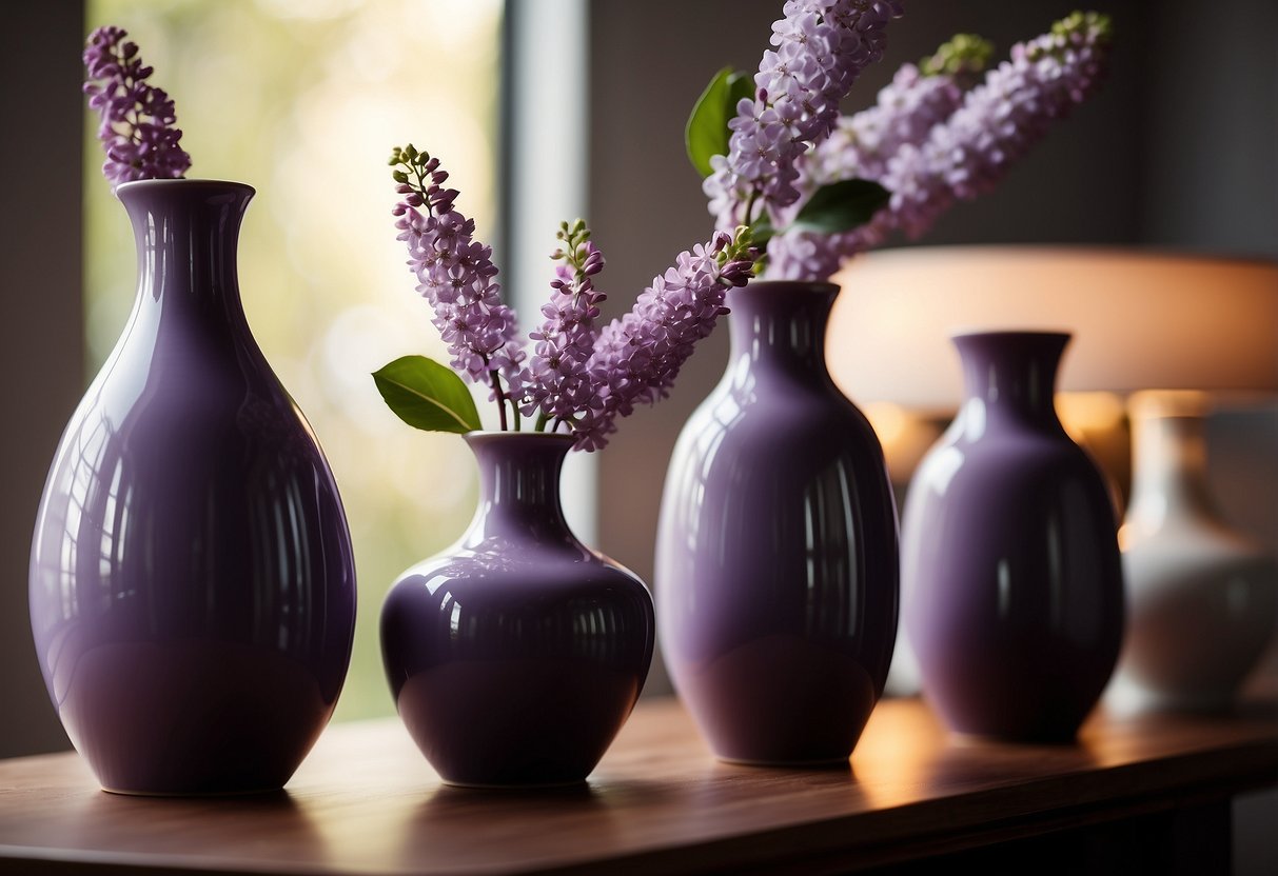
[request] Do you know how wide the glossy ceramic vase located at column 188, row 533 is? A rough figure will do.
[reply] 133mm
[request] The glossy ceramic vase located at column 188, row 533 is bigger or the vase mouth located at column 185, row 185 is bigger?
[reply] The glossy ceramic vase
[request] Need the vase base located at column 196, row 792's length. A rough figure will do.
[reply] 79mm
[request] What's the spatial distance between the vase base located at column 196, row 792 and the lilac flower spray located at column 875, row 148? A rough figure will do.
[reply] 544mm
